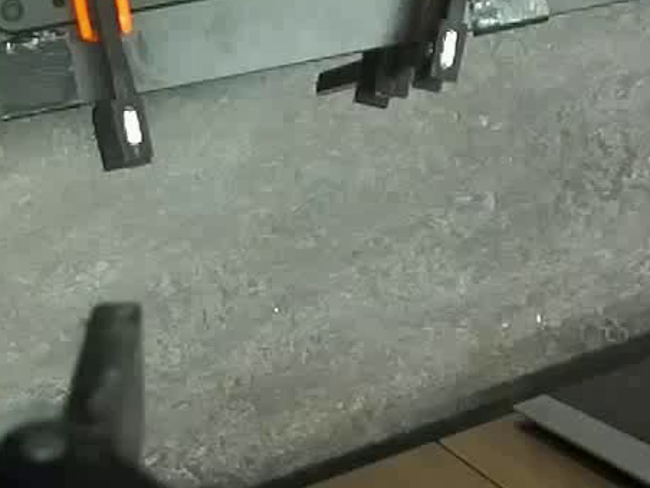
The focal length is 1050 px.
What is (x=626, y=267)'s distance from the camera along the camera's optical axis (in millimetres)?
1505

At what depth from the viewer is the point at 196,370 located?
1.359 m

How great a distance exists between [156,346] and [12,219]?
24.4cm

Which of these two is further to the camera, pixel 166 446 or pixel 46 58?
pixel 166 446

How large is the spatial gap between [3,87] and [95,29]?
2.42 inches

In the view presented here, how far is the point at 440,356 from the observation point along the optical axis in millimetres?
1440

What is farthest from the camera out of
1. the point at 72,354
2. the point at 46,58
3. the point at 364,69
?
the point at 72,354

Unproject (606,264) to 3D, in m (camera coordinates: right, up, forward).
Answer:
(0.381, -0.026, 1.495)

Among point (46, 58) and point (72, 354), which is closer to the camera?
point (46, 58)

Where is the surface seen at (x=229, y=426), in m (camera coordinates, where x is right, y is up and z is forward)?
(-0.126, -0.237, 1.375)

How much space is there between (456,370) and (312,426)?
209 mm

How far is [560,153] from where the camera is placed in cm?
146.0

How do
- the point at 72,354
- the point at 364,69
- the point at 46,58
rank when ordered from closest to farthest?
the point at 46,58, the point at 364,69, the point at 72,354

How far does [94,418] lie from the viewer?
0.123 meters

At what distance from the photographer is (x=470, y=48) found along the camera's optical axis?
1.410 m

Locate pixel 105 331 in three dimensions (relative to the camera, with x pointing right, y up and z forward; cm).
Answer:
(-3.0, -1.2, 14.2)

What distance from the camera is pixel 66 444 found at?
0.114 metres

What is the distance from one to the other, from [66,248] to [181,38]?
0.770 meters

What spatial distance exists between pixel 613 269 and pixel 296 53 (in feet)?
3.250

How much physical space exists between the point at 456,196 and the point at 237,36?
85.9 centimetres

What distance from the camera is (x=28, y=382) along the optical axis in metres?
1.312

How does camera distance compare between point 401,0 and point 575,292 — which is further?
point 575,292

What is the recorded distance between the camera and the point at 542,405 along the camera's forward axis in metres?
1.287
